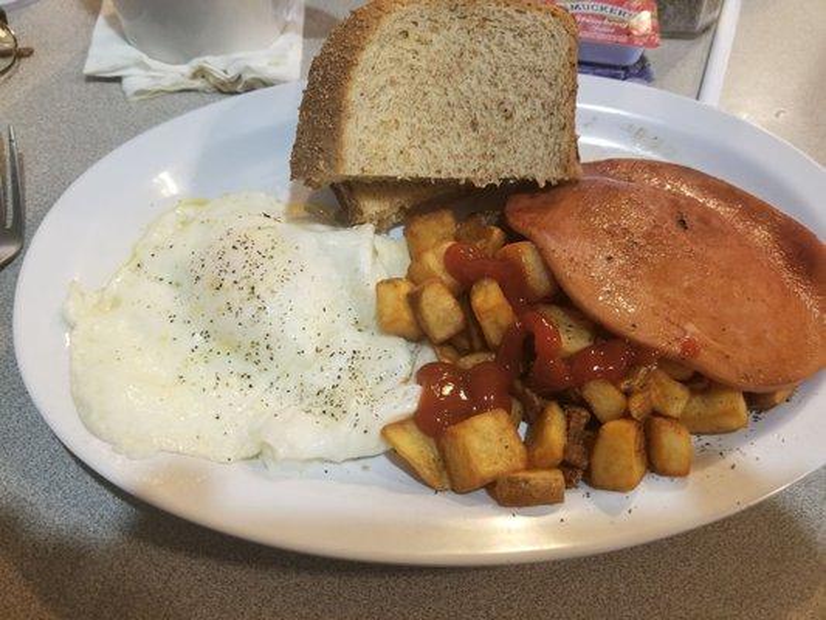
Please work out how wide the fried egg is.
Options: 0.129 metres | 0.073 metres | 0.227 metres
=> 0.129 metres
how wide the potato cube at x=481, y=450 is?
Options: 0.094 metres | 0.050 metres | 0.026 metres
=> 0.026 metres
In three-dimensional space, how far apart are the slice of bologna at x=687, y=268 and the fried egg at x=242, y=340?
Options: 0.091 metres | 0.166 metres | 0.305 metres
=> 0.166 metres
I want to know how far the fried egg is from the camera.
Options: 0.398 metres | 0.858 metres
=> 0.398 metres
What's the z-distance of the slice of bologna at x=687, y=268 from the camera?
Options: 0.386 metres | 0.629 metres
=> 0.386 metres
